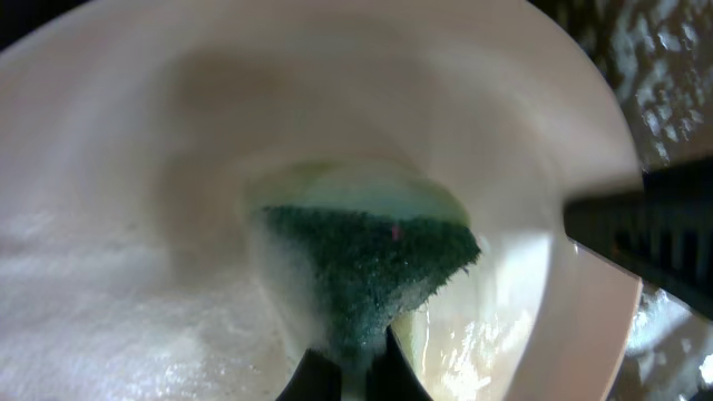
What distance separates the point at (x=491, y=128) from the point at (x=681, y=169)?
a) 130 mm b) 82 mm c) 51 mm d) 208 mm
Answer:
c)
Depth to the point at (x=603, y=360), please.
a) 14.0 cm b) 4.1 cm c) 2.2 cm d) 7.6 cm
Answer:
a)
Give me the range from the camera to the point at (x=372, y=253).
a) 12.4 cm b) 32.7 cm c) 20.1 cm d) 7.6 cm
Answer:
d)
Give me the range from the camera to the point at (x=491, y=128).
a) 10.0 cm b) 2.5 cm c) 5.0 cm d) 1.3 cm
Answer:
a)
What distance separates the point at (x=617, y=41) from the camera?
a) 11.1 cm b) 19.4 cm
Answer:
a)
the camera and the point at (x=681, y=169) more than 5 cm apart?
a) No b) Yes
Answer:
b)
